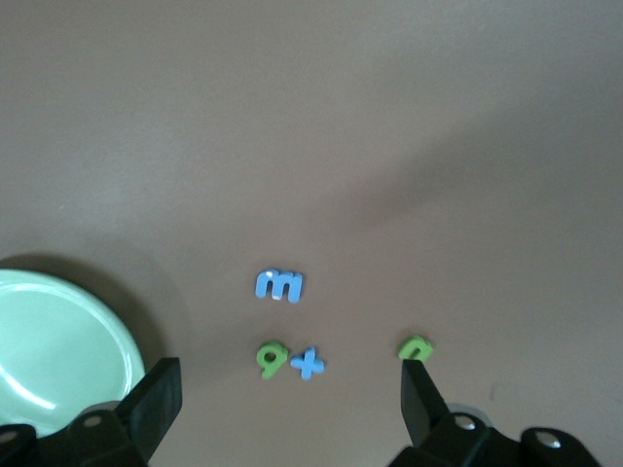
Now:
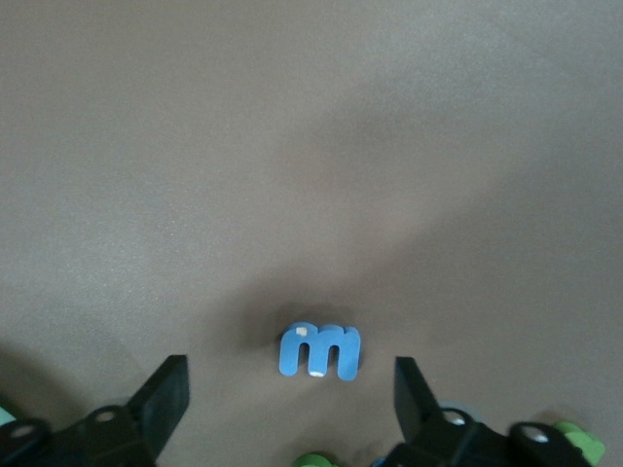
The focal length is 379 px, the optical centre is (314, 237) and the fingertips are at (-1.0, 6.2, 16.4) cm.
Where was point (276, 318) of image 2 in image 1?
[255, 266]
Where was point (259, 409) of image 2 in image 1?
[242, 315]
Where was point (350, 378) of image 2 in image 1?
[295, 302]
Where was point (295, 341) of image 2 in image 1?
[265, 279]
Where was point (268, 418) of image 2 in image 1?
[247, 320]
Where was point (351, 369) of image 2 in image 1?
[296, 296]
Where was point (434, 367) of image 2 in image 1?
[345, 299]
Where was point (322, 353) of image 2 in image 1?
[280, 287]
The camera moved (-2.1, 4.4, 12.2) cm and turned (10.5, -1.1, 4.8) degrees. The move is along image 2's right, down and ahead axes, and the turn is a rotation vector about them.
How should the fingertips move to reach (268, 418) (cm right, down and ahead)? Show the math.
Match in image 1: (247, 320)
Lens distortion: small, but the point shifts too little to triangulate reliably
Depth by eye ~ 18.6 cm
Right of the camera = (x - centre x) * depth / focal length = (268 - 314) * 18.6 / 379 = -2.3 cm
Down from the camera = (y - centre y) * depth / focal length = (418 - 237) * 18.6 / 379 = 8.9 cm
Offset = (right, down, depth) - fingertips = (-2.3, 8.9, 18.6) - (-1.0, 6.2, 16.4) = (-1.3, 2.7, 2.2) cm
Is that point where the fingertips would close? no
